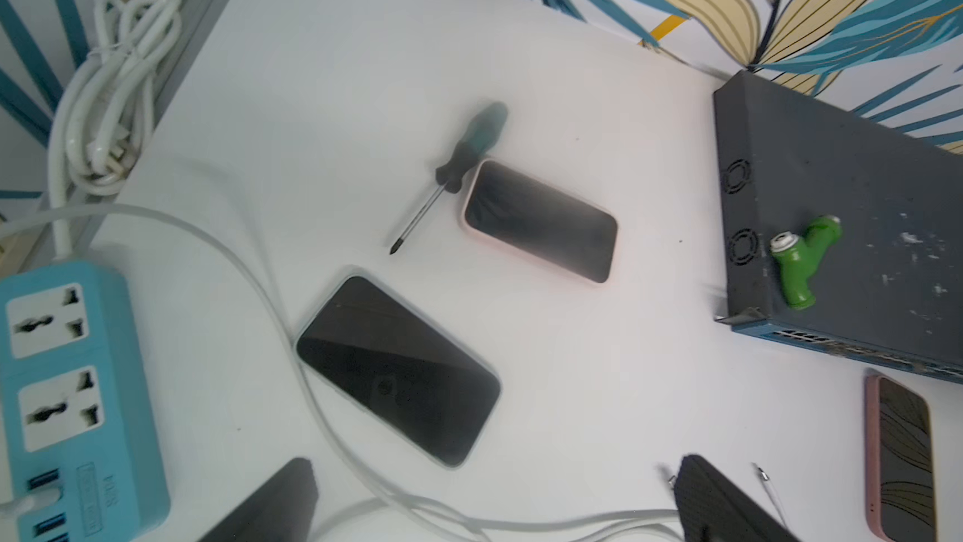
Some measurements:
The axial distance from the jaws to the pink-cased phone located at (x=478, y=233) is 244 millimeters.
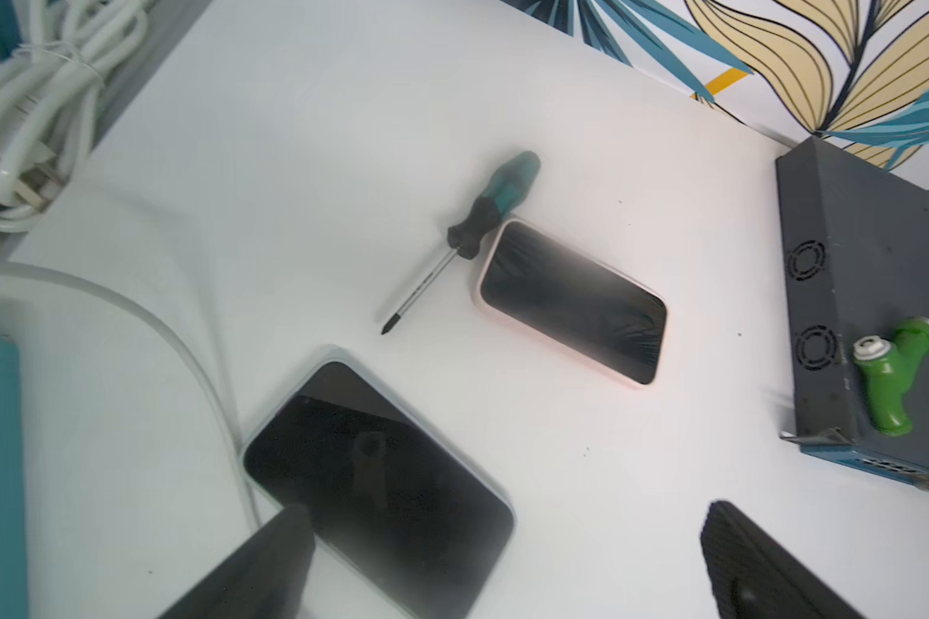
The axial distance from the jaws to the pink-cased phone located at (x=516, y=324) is 184 millimeters.
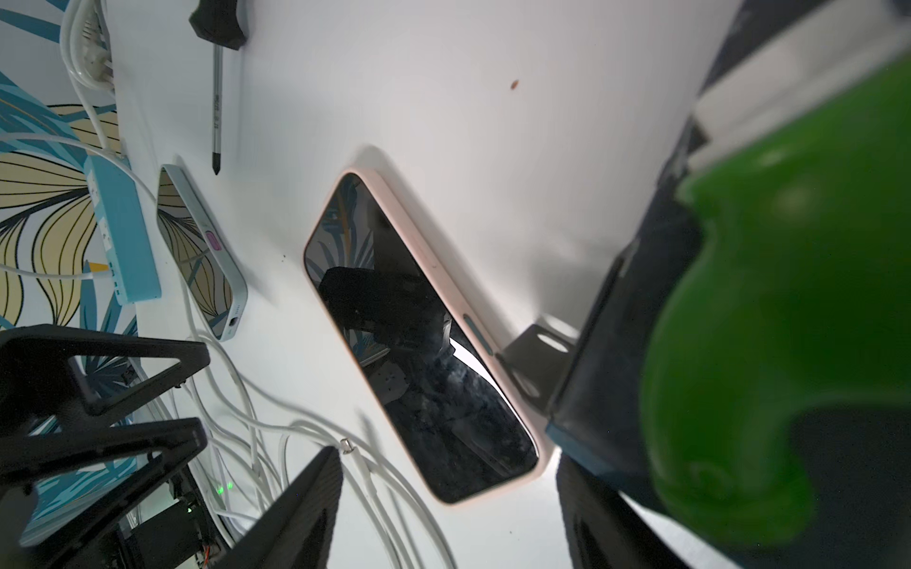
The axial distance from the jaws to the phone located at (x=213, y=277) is 171 millimeters.
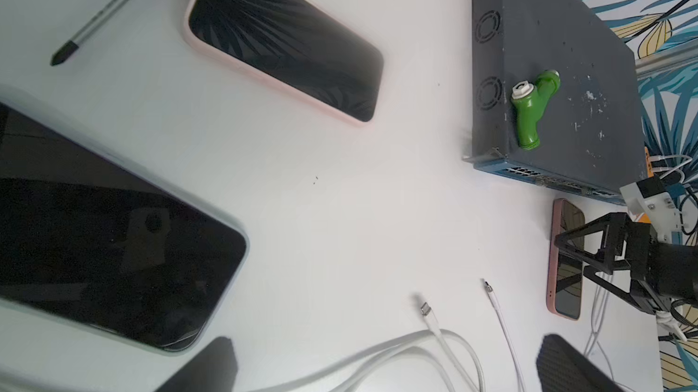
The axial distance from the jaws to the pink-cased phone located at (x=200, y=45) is 156 millimeters.
